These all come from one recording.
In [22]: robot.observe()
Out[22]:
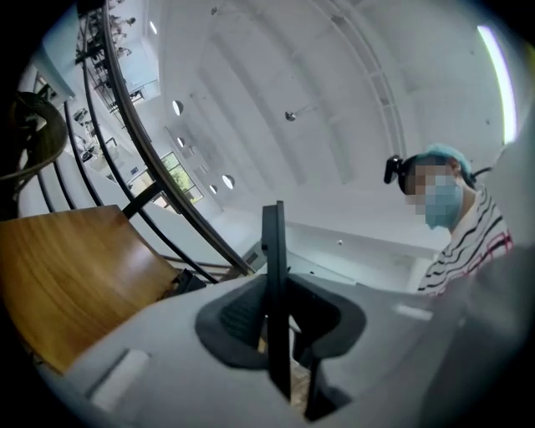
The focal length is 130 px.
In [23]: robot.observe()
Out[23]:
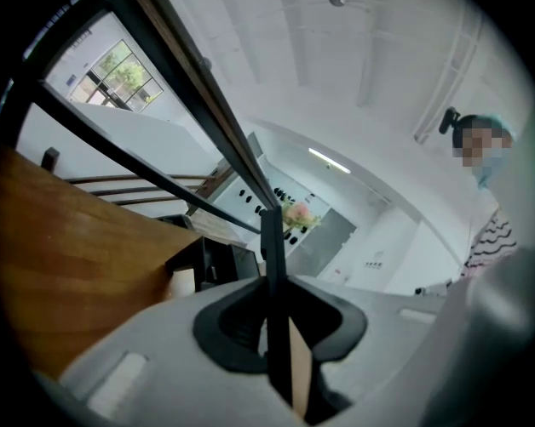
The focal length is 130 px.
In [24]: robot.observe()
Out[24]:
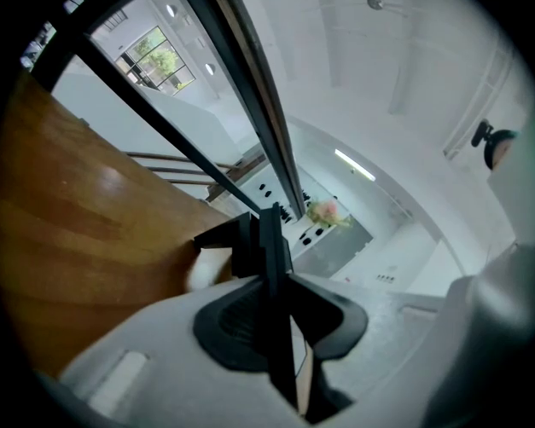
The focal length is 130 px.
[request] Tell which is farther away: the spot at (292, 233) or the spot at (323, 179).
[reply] the spot at (323, 179)
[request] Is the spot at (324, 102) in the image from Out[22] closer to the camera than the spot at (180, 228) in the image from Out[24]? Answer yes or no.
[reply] no
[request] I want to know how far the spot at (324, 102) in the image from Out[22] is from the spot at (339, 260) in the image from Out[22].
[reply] about 3.96m
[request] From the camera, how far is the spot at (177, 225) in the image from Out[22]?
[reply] about 1.78m
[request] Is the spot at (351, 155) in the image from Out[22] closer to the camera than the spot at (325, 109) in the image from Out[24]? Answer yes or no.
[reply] no
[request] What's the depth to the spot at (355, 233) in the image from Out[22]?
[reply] about 1.64m
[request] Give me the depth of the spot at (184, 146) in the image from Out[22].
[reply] about 4.73m
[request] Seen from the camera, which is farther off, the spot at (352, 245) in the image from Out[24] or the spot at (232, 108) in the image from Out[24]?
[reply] the spot at (232, 108) in the image from Out[24]
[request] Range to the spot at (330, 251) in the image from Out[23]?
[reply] about 3.16m
